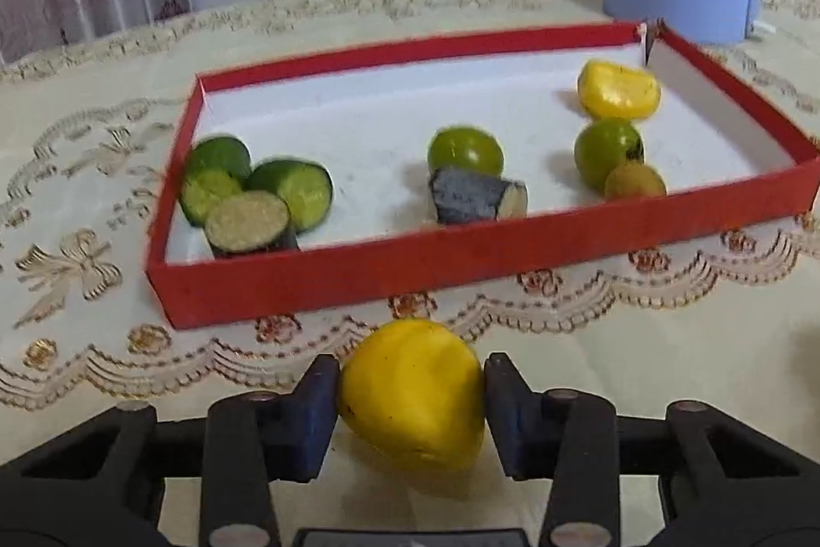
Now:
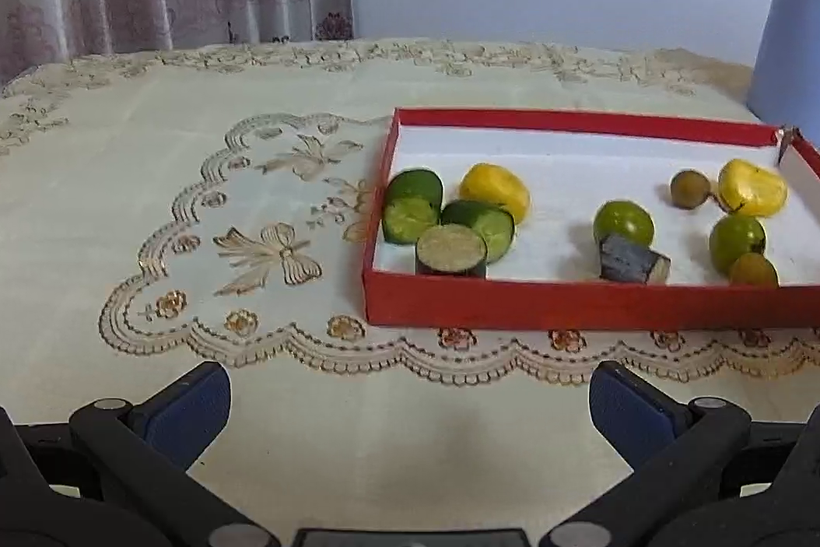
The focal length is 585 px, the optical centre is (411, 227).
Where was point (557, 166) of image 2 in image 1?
[387, 105]
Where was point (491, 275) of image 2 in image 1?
[304, 245]
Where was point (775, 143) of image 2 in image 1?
[639, 40]
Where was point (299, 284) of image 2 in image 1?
[98, 296]
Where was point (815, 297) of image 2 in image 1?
[715, 200]
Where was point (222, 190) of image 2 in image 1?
[26, 205]
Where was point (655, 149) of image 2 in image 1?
[499, 67]
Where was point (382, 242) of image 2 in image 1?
[185, 229]
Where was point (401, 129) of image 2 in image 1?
[206, 98]
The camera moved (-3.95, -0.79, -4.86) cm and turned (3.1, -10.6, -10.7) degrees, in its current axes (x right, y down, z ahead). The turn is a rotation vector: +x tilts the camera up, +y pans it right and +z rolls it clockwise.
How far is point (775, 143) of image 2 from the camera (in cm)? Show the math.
Match in image 1: (639, 40)
Lens distortion: too large to triangulate
Depth by eye ≈ 39.8 cm
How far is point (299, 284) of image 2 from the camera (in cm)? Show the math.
Match in image 1: (98, 296)
Lens distortion: too large to triangulate
Depth by eye ≈ 29.8 cm
